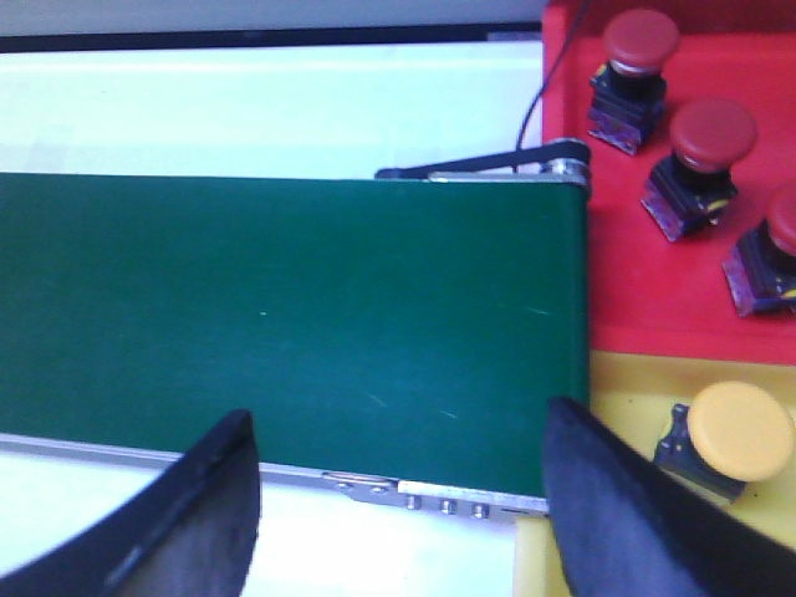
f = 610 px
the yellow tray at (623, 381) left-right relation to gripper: right
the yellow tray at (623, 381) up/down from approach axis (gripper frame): 3.5 in down
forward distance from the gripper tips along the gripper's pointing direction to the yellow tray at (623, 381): 7.3 in
